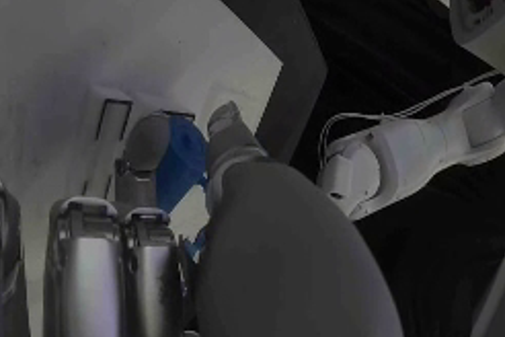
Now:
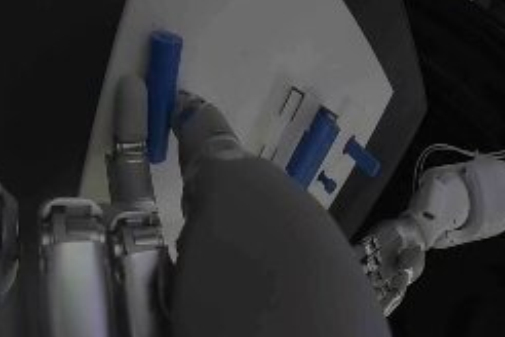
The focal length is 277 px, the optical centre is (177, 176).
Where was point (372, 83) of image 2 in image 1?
[253, 61]
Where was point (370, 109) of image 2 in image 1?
[254, 91]
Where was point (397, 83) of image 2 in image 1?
[285, 55]
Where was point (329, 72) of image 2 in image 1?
[181, 64]
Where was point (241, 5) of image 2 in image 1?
out of view
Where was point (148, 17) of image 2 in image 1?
out of view
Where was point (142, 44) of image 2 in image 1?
out of view
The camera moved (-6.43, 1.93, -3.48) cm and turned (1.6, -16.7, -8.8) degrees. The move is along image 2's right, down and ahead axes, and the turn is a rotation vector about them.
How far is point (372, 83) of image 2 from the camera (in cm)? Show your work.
Match in image 1: (253, 61)
Lens distortion: too large to triangulate
Depth by eye ≈ 26.4 cm
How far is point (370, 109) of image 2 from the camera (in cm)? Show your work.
Match in image 1: (254, 91)
Lens distortion: too large to triangulate
Depth by eye ≈ 29.5 cm
